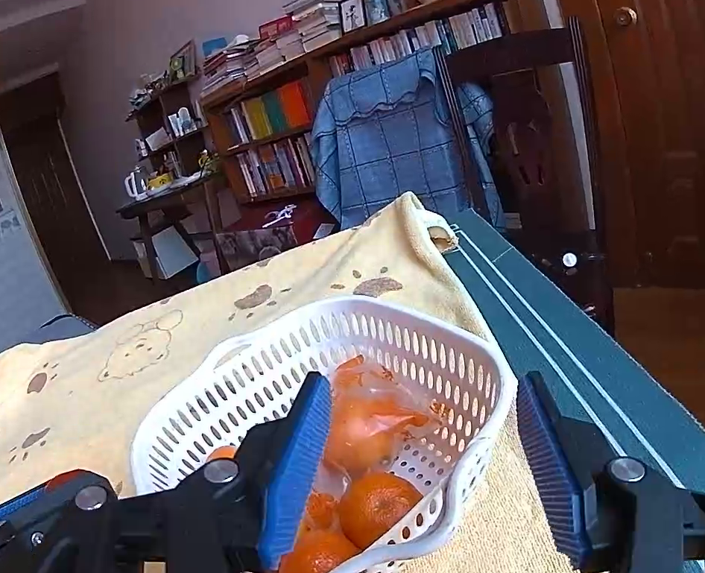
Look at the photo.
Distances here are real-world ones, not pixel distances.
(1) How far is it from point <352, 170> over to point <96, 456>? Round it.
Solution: Approximately 124 cm
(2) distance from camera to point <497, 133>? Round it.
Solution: Approximately 111 cm
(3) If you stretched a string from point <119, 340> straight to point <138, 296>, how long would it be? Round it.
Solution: Approximately 319 cm
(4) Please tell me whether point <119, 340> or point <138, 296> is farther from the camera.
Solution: Point <138, 296>
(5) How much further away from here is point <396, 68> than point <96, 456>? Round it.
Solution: Approximately 86 cm
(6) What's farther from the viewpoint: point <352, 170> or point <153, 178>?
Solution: Point <153, 178>
